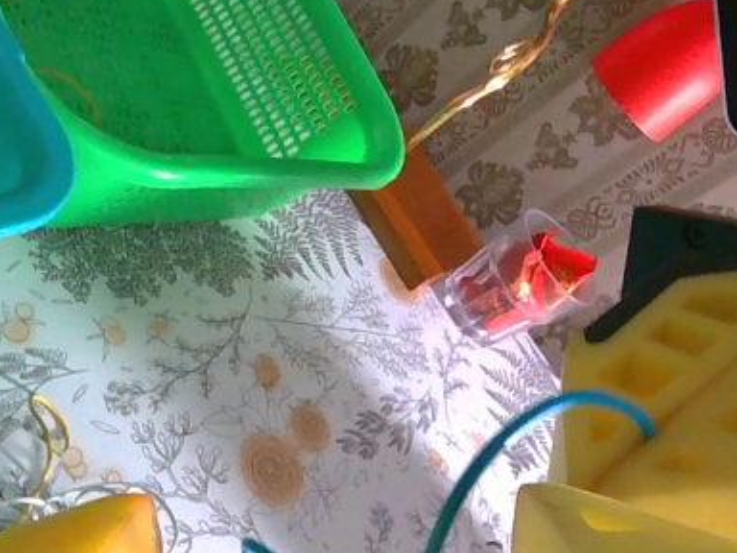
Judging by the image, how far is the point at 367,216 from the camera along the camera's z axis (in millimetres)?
572

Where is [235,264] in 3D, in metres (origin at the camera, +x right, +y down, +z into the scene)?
(-0.079, -0.008, 0.440)

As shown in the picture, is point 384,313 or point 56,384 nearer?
point 56,384

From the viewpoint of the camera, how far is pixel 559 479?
115mm

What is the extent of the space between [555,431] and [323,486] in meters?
0.29

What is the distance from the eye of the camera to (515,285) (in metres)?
0.56

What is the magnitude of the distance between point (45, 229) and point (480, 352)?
351 millimetres

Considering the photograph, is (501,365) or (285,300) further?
(501,365)

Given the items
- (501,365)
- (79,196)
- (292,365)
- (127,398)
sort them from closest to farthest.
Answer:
(79,196) < (127,398) < (292,365) < (501,365)

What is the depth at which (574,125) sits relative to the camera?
0.67 m

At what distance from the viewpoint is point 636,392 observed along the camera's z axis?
125mm

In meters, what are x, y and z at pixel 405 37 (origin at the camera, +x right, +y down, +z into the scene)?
(0.036, -0.232, 0.723)

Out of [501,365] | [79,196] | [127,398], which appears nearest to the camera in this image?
[79,196]

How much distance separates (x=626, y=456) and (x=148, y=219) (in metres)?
0.32

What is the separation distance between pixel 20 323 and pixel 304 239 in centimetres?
21.9

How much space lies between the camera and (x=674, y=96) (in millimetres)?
564

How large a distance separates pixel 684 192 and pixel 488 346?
0.702 ft

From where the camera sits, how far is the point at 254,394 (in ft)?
1.30

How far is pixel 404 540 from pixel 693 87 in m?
0.39

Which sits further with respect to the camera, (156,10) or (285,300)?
(156,10)

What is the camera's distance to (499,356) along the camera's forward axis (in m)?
0.61

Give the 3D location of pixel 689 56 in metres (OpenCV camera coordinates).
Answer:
(0.234, -0.161, 0.553)

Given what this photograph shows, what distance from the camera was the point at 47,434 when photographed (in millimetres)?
300
